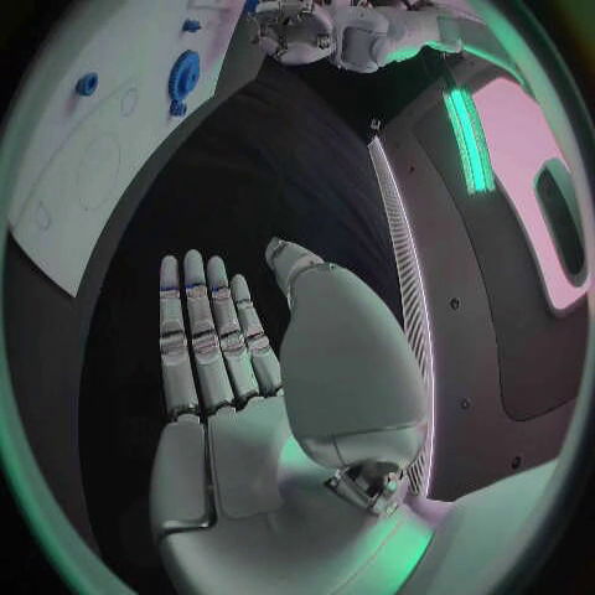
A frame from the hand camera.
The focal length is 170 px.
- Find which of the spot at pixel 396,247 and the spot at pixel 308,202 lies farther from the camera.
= spot at pixel 396,247
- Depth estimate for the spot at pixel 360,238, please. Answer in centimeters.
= 101.6
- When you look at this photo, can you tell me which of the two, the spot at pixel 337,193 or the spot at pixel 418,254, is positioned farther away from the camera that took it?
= spot at pixel 418,254
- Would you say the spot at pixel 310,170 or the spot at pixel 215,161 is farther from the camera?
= spot at pixel 310,170
